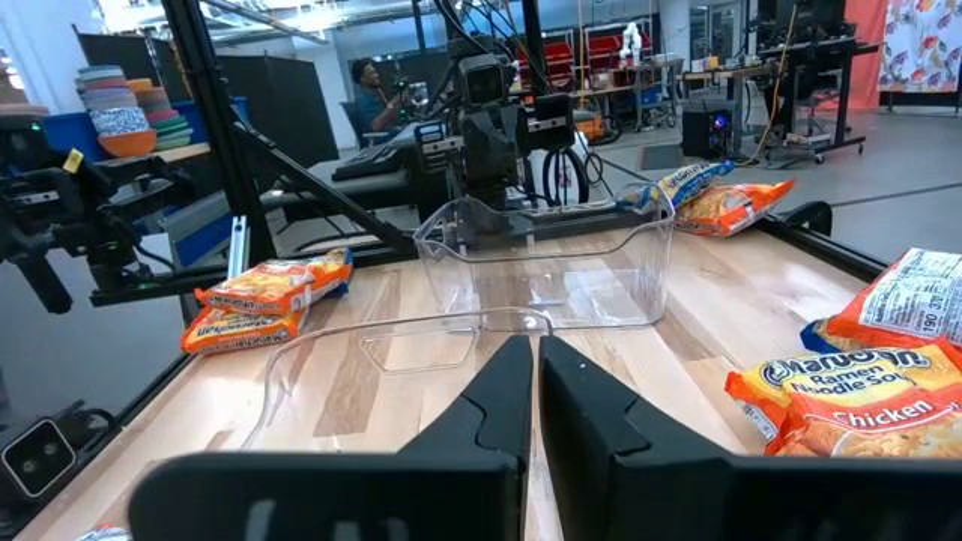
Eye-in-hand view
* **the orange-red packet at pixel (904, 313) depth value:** 32.1 cm.
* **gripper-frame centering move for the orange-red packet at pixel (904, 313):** 26.5 cm right and 8.4 cm down.
